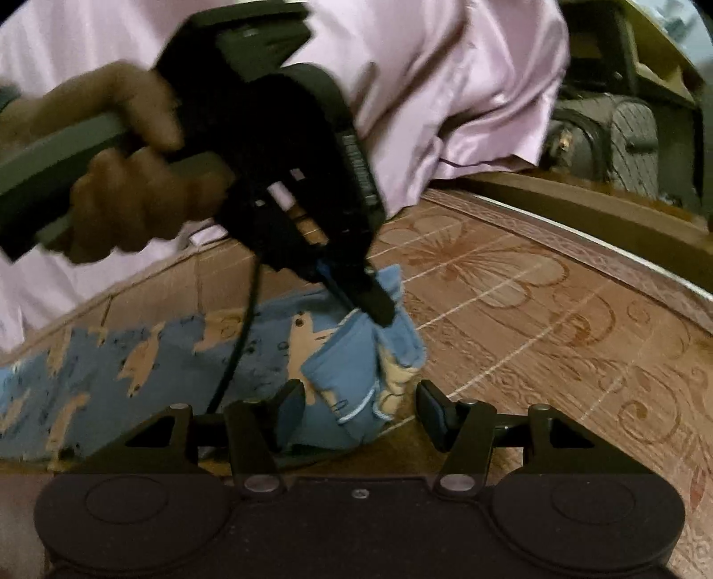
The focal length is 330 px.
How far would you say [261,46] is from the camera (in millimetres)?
110

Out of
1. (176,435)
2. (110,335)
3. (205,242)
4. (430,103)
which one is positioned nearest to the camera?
(176,435)

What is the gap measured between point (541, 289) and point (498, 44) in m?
0.424

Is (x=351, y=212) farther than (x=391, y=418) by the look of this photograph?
No

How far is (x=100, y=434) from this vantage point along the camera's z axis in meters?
0.185

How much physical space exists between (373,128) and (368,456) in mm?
393

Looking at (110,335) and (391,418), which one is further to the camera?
(110,335)

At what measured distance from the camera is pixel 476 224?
353 mm

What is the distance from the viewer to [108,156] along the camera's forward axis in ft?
0.269

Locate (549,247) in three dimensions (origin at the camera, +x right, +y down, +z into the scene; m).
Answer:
(0.180, -0.060, 0.285)

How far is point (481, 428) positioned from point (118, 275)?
0.609 metres

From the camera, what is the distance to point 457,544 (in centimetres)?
4.1

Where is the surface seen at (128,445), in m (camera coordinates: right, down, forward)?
(-0.057, 0.033, 0.061)

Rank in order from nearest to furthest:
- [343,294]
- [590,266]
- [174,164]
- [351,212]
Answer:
[174,164] → [351,212] → [343,294] → [590,266]

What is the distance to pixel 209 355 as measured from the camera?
240 mm

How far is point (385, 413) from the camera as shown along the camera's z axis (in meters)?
0.164

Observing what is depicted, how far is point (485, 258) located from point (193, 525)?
0.297 meters

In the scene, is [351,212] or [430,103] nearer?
[351,212]

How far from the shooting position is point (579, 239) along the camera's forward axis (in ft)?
0.936

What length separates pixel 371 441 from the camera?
0.528 feet

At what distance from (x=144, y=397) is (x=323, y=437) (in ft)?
0.529

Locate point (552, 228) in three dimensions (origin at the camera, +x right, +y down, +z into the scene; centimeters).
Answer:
(20.4, -8.7, 31.4)

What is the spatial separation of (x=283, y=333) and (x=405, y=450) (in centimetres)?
13.0
